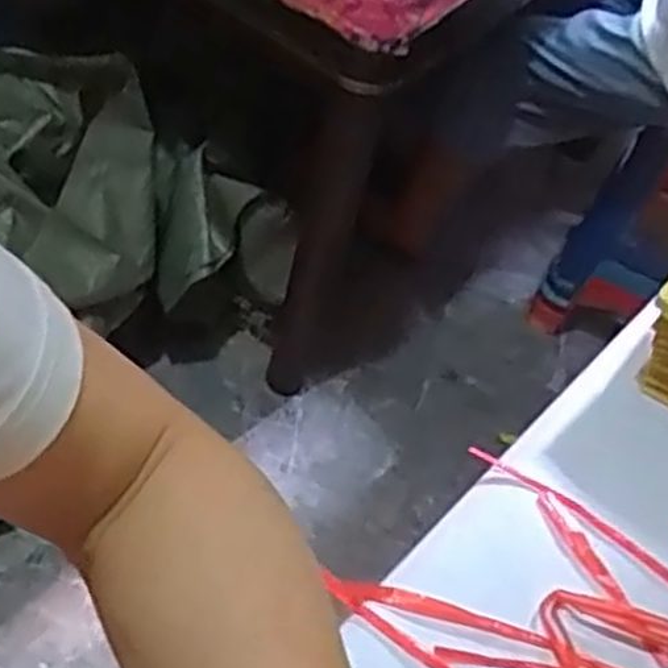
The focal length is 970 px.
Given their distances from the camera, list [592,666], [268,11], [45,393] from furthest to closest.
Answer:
[268,11] > [592,666] > [45,393]

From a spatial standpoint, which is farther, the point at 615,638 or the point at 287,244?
the point at 287,244

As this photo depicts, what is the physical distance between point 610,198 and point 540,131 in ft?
0.723

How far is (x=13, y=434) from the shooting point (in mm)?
252

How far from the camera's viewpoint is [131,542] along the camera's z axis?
0.293 m

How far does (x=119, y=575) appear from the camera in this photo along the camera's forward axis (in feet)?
0.950

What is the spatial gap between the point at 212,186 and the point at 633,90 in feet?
2.051

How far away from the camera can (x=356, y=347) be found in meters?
2.298

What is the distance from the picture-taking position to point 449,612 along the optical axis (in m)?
0.522

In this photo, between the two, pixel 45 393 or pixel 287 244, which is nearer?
pixel 45 393

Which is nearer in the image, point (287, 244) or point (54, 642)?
point (54, 642)

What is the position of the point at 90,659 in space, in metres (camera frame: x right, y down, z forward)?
(-0.346, 0.462, 1.330)

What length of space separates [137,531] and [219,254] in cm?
126.0

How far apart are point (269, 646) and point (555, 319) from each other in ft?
5.428

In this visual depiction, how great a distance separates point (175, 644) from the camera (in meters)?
0.275

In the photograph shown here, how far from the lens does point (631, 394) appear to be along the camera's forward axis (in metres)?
0.673

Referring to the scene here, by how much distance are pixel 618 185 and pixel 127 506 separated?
5.045 ft

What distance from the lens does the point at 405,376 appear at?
6.091 ft

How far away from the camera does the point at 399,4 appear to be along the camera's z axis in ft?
3.555

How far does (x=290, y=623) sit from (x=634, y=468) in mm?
437

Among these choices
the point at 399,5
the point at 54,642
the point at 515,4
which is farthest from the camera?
the point at 515,4

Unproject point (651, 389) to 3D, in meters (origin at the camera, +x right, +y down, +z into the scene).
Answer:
(0.206, 0.037, 0.654)

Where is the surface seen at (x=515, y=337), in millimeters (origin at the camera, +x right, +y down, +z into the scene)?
(346, 10, 1901)
